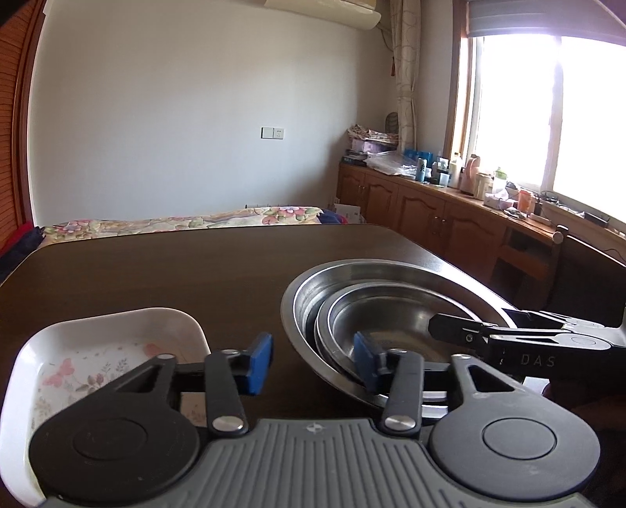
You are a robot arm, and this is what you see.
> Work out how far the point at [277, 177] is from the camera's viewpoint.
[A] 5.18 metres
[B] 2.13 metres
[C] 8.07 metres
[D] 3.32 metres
[B]
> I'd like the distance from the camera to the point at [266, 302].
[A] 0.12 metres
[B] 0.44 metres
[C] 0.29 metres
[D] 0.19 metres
[C]
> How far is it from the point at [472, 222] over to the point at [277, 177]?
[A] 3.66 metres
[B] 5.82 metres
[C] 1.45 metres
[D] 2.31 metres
[C]
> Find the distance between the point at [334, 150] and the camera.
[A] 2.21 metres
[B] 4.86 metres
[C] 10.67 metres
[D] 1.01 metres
[A]
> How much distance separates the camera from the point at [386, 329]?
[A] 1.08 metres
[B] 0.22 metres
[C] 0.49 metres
[B]
